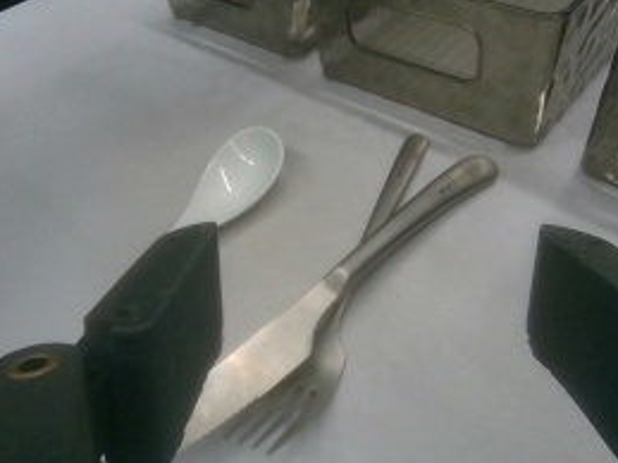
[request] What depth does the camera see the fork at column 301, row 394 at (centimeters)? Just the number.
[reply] 19.9
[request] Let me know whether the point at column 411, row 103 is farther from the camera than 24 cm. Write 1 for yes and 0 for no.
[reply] 1
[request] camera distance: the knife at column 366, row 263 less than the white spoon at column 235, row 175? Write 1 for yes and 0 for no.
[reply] 1
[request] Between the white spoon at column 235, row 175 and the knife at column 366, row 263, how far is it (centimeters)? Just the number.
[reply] 8.8
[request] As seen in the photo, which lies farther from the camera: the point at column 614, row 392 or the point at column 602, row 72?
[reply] point at column 602, row 72
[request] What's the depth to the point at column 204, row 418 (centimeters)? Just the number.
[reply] 18.4
